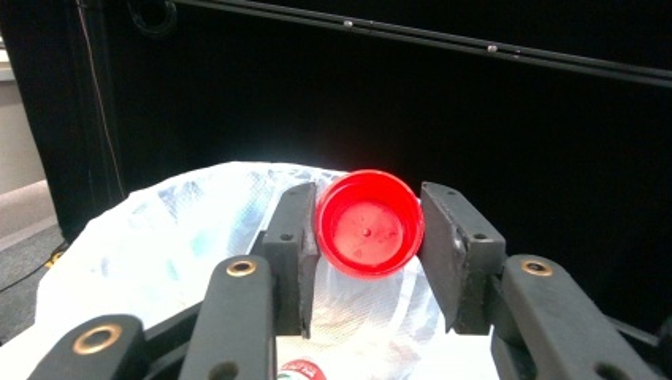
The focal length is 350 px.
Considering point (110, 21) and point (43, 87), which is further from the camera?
point (110, 21)

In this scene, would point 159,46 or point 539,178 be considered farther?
point 159,46

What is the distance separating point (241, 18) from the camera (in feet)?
3.631

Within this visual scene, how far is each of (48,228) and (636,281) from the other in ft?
7.539

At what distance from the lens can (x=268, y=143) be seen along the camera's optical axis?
1252mm

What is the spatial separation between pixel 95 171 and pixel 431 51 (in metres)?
1.285

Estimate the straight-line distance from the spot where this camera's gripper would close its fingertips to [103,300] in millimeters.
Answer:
130

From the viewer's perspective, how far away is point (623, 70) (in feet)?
2.831

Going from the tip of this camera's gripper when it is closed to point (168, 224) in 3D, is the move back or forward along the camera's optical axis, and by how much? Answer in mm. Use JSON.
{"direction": "forward", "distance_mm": 125}

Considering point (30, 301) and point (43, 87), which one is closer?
point (43, 87)

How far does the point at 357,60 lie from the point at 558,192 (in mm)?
717

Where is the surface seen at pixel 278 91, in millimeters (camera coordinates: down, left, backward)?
(-336, 196, -1162)

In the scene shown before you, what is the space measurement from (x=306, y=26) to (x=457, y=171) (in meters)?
0.649

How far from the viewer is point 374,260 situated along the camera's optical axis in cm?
9.9

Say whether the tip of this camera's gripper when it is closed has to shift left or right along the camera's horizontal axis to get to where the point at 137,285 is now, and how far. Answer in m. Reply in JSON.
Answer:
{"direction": "left", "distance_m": 0.127}

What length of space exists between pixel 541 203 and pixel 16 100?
191.4cm

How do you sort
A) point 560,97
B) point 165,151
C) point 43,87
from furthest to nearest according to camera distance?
1. point 165,151
2. point 43,87
3. point 560,97

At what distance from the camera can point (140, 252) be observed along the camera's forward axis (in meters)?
0.210

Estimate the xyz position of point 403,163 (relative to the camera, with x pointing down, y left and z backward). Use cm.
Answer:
(-8.7, -22.0, -112.9)

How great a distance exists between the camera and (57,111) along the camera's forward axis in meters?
1.122

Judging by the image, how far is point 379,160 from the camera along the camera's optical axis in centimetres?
115.0

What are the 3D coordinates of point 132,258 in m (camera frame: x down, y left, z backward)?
(0.040, 0.120, -0.201)

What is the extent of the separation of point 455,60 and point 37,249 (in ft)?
5.852

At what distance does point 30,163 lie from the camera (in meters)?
1.430

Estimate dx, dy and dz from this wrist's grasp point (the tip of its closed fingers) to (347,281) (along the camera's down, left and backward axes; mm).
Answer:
(80, -2, -218)

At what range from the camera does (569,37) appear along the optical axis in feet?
2.873

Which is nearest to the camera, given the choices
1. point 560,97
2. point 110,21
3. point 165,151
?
point 560,97
